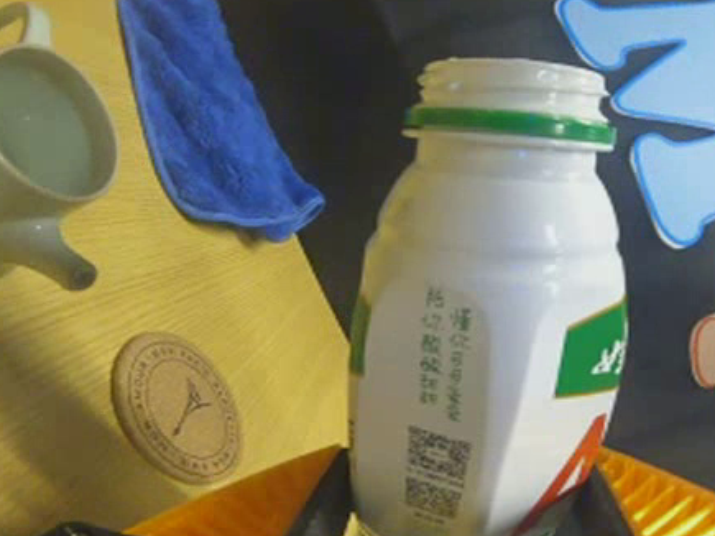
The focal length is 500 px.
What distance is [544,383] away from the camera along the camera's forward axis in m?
0.087

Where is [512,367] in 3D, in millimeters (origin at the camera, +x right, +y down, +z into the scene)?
(28, 20, 85)

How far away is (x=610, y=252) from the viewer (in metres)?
0.090

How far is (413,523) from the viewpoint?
0.351 ft

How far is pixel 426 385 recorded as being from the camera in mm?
93

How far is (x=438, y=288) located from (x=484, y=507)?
5.9 cm

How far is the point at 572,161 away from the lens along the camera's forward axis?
3.37 inches

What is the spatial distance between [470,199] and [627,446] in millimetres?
675

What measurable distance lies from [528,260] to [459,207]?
0.64 inches

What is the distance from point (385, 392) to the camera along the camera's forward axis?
0.100 m

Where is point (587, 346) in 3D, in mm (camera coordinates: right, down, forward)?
(44, 17, 88)

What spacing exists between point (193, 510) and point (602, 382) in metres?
0.101

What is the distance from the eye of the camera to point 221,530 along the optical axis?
0.094 metres

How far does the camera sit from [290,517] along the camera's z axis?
0.102 m
